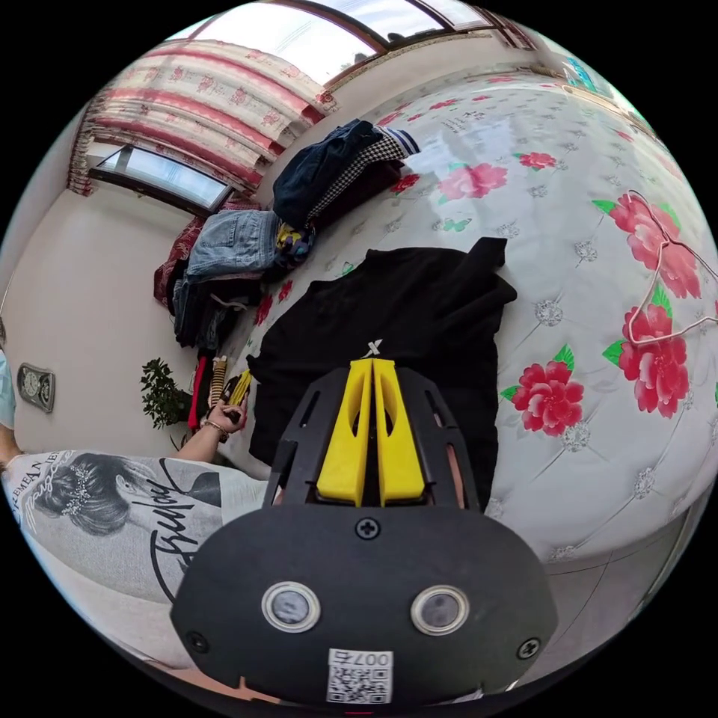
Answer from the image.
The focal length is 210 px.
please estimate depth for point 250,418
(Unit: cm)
Maybe 60.7 centimeters.

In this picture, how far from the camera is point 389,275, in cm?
Looks like 35.2 centimeters.

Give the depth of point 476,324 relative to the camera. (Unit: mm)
I'd estimate 213 millimeters.

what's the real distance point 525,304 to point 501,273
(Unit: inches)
2.2 inches or so.

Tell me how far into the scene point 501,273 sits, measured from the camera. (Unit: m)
0.229 meters from the camera.

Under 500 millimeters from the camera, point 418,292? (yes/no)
Yes

